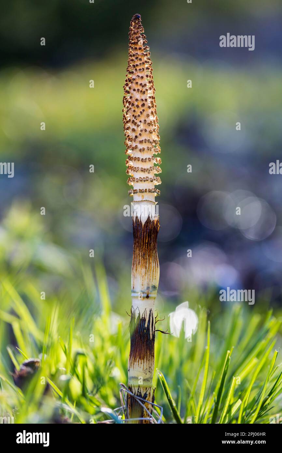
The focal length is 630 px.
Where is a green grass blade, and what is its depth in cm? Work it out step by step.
Position in the image: (169, 398)
Opposite edges: (158, 369), (179, 423)
Size in pixels = sqrt((179 - 158)^2 + (423 - 369)^2) = 58 px
Real size: about 2.7 cm
Depth = focal length * real size / size in pixels = 630 * 2.7 / 58 = 29.3 cm
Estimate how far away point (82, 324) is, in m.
0.404
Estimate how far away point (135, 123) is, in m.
0.300
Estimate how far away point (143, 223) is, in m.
0.309
